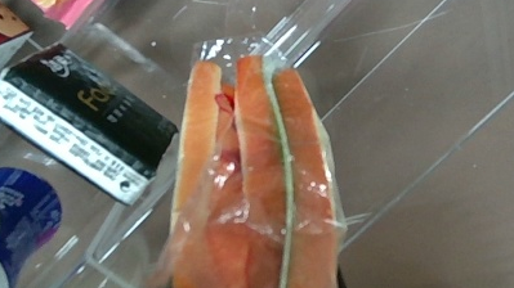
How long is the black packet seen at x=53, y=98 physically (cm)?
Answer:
7.2
